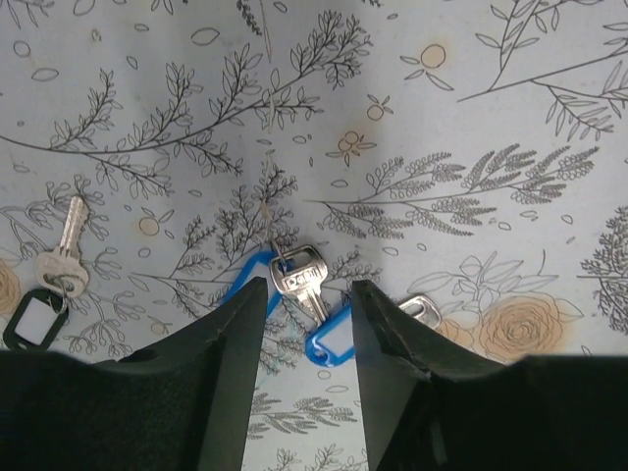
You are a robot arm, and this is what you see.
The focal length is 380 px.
Prompt: What's the spatial distance between point (251,28) and point (337,219)? Report lengths in inches. Number only.
Response: 3.1

Prompt: What's the length of the vector from point (421,178) to point (51,60)? Report lengths in inches. Number only.
Response: 5.9

Prompt: what depth is point (51,60) at
Report lengths in inches. Number only.
Response: 5.7

Prompt: Is point (251,28) nearer to the point the photo was taken from than point (337,219)?
Response: Yes.

Prompt: Taking 4 inches as the threshold, is point (241,248) beyond it from the camera?
Response: Yes.

Prompt: i need the depth for point (291,131)
Report lengths in inches. Number only.
Response: 5.9

